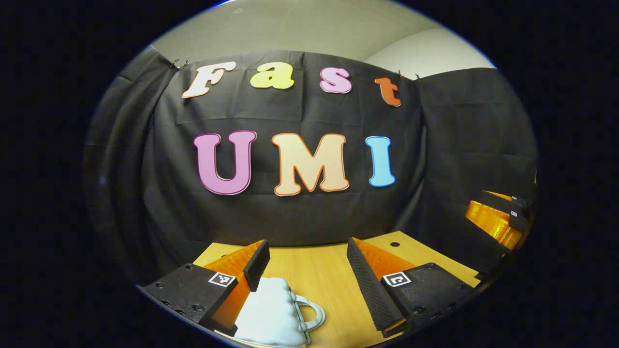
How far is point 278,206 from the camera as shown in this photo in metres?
0.66

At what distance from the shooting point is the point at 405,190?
811 mm

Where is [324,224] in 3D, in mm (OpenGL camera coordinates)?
(76, -263, -715)

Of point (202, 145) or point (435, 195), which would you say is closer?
point (202, 145)

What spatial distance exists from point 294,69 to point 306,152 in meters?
0.54

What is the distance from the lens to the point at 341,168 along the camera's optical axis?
0.70 m

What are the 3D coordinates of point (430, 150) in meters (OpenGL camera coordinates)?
(0.790, 0.194, -0.768)

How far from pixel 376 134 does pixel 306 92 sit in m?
0.44

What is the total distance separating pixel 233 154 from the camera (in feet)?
2.00

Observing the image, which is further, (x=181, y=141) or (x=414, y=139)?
(x=414, y=139)

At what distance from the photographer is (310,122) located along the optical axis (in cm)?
68.1

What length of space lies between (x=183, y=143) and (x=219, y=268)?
76.0cm

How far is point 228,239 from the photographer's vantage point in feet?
2.11

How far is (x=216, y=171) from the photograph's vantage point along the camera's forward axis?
0.59 m

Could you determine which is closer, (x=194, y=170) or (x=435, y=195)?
(x=194, y=170)

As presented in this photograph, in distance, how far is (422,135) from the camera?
2.614ft

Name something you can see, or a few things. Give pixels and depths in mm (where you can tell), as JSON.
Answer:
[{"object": "wooden table", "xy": [319, 281], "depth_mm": 463}, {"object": "pale-blue suitcase", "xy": [273, 312]}]

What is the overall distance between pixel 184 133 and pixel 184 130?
0.02m
